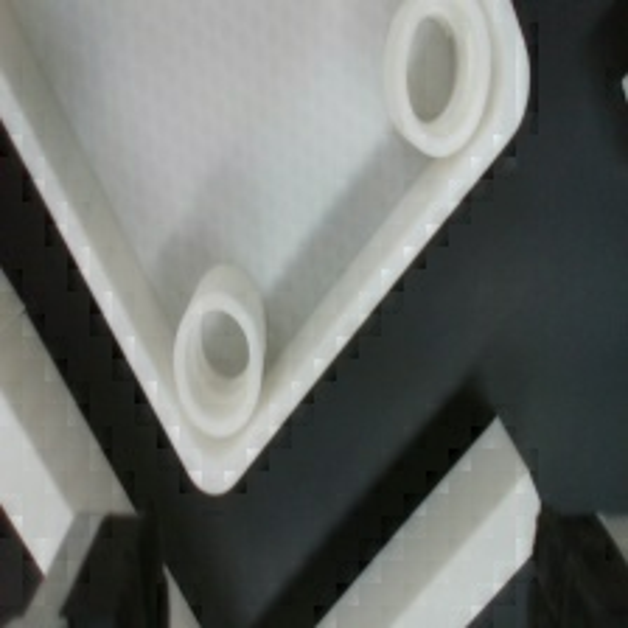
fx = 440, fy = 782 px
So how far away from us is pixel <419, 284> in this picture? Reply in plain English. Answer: The distance between the lens and pixel <419, 284> is 19.8cm.
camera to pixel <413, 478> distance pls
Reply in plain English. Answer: From where the picture was taken, pixel <413, 478> is about 21.3cm away.
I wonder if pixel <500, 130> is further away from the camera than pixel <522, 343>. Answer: nope
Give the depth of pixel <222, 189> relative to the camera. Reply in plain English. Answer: The depth of pixel <222, 189> is 18.5cm.
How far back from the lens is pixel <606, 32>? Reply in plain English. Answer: The distance between the lens and pixel <606, 32> is 18.5cm.
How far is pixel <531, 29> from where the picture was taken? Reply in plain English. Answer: Seen from the camera, pixel <531, 29> lies at a depth of 18.3cm.
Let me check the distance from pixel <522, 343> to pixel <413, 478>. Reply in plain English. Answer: Pixel <413, 478> lies at a distance from pixel <522, 343> of about 6.1cm.
